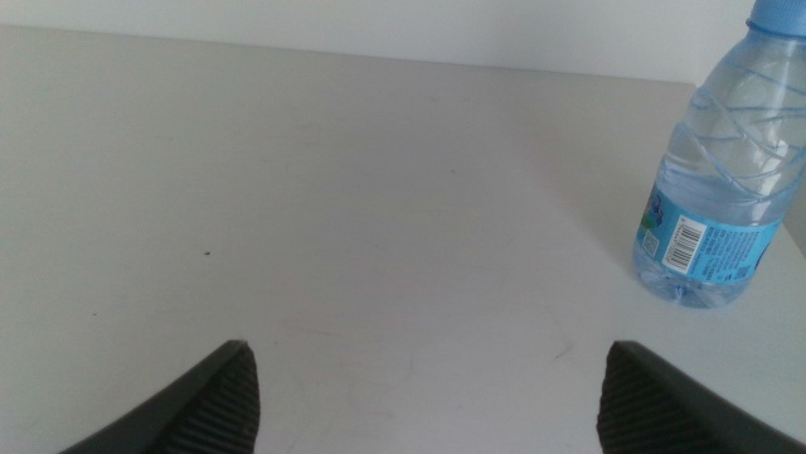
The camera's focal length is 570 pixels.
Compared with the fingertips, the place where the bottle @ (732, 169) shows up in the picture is higher.
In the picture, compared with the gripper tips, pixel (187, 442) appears lower.
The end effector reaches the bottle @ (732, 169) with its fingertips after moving 15.3 cm right, 0.0 cm up and 17.1 cm forward.
